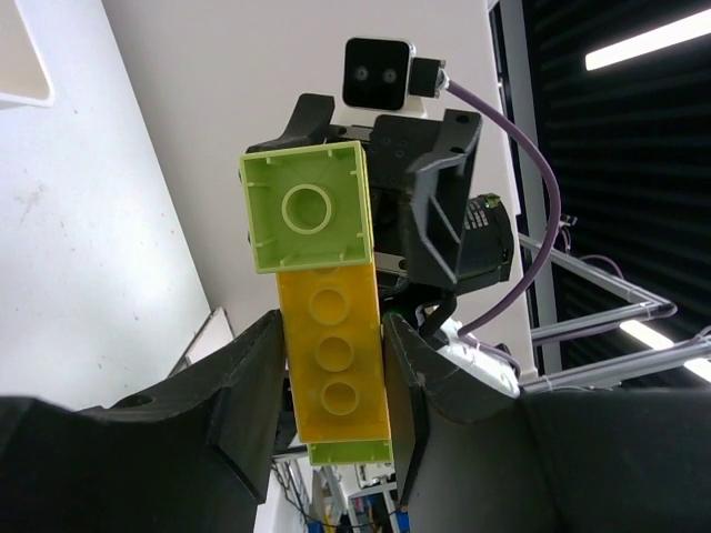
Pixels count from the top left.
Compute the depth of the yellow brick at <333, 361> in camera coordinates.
0.143 m
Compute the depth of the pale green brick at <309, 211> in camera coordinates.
0.131 m
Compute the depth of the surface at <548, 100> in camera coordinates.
3.834 m
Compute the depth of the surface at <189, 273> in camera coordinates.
0.656 m
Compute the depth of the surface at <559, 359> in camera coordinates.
4.720 m
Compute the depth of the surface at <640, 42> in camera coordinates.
2.672 m
